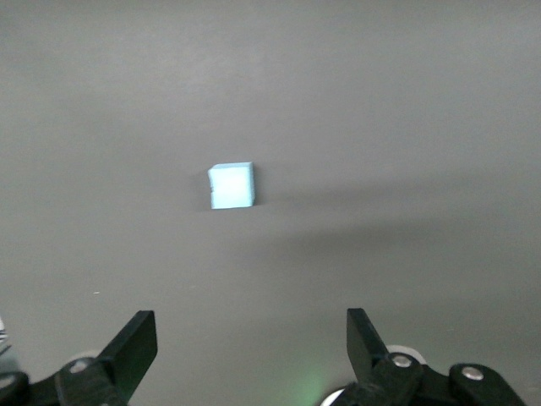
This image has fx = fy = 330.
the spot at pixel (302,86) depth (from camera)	517 mm
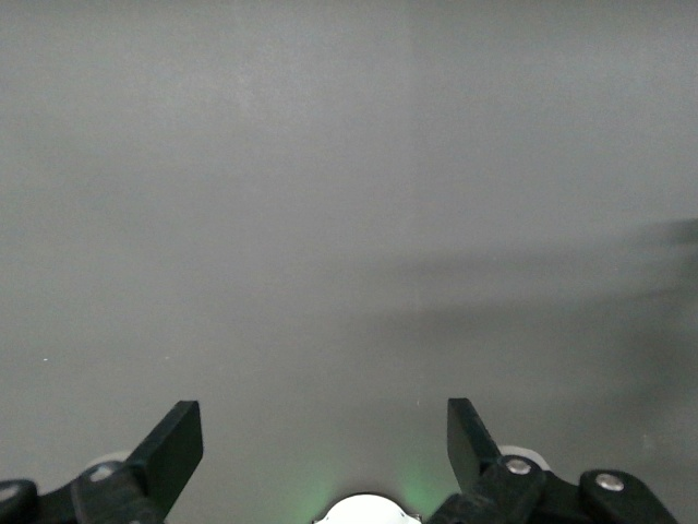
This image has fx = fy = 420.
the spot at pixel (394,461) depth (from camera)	680 mm
